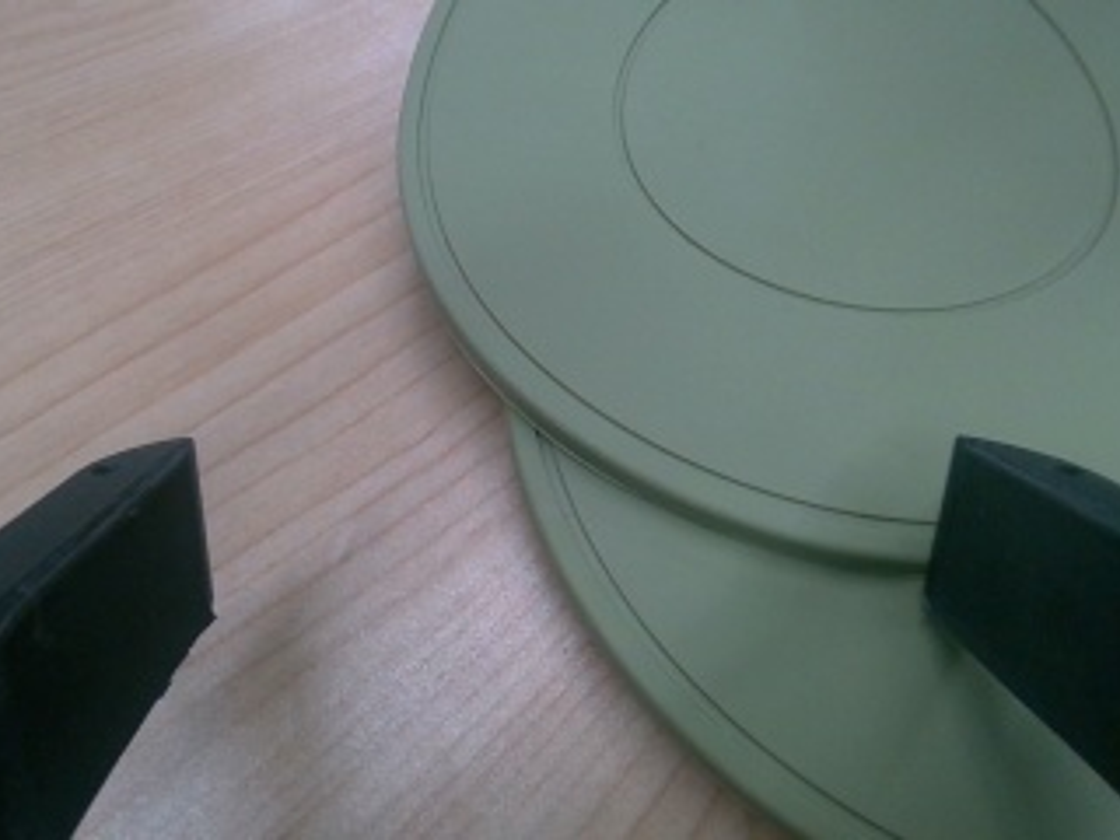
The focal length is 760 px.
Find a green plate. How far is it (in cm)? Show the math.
Position in the image: (775, 642)
Opposite edges: (705, 757), (890, 572)
Span in pixels = sqrt((890 - 705)**2 + (757 - 572)**2) = 262 px
Physical span ~ 3.2 cm
Distance = focal length * physical span / span in pixels = 760 * 3.2 / 262 = 9.3 cm
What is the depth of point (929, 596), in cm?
9.0
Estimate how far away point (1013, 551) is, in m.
0.077
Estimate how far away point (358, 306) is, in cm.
14.1
